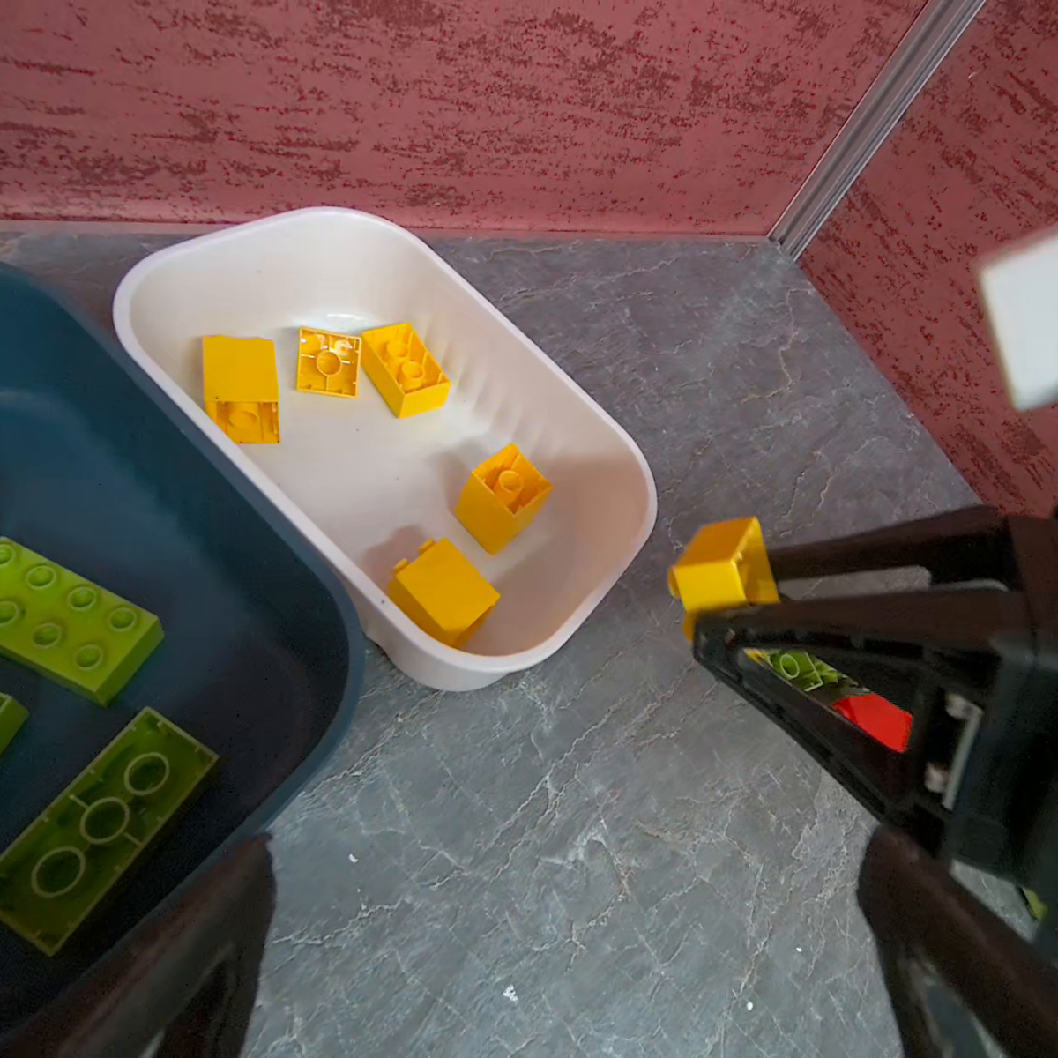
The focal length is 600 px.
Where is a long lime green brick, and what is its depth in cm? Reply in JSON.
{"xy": [42, 887], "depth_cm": 18.4}
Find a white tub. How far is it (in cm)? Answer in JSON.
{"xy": [360, 475], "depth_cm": 32.1}
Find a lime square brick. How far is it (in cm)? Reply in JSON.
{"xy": [13, 600], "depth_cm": 21.8}
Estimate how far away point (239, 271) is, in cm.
30.0
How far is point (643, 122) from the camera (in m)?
0.499
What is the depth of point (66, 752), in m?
0.217
